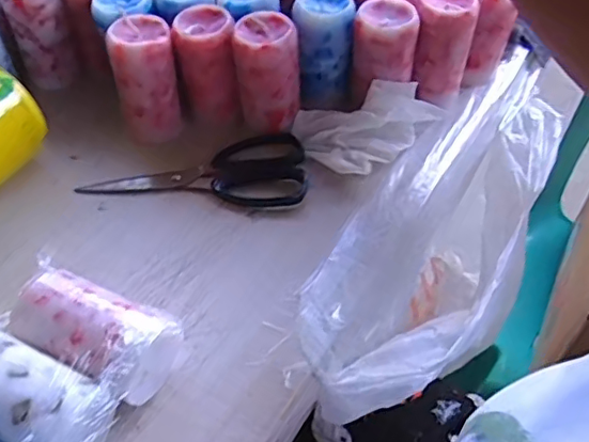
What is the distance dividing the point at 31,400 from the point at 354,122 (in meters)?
0.319

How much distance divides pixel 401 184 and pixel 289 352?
6.77 inches

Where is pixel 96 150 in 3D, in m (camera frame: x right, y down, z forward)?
(-0.171, -0.062, 0.513)

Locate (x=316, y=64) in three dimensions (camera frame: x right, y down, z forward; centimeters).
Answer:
(1.9, -13.3, 50.1)

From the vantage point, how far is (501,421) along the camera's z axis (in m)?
0.258

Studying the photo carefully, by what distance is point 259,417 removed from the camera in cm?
36.1

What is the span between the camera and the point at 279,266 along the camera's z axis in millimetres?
428

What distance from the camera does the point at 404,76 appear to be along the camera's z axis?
0.490 metres

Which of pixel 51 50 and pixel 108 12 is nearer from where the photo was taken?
pixel 108 12

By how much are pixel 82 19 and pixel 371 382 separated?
0.397 m

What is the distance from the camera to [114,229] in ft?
1.496

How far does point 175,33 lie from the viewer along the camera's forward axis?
1.524 feet

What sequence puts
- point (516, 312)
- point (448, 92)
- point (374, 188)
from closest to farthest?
point (374, 188)
point (448, 92)
point (516, 312)

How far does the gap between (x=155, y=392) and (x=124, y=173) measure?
0.658 feet

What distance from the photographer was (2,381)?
0.318m

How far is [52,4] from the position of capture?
1.661ft

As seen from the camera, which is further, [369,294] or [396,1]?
[396,1]

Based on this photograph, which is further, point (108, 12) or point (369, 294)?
point (108, 12)

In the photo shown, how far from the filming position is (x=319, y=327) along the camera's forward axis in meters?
0.398

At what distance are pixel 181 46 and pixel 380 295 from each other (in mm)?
248

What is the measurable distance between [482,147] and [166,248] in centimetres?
29.3

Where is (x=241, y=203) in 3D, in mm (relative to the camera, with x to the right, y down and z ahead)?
(-42, -14, 465)

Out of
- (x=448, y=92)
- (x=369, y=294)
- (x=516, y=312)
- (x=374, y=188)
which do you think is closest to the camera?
(x=369, y=294)
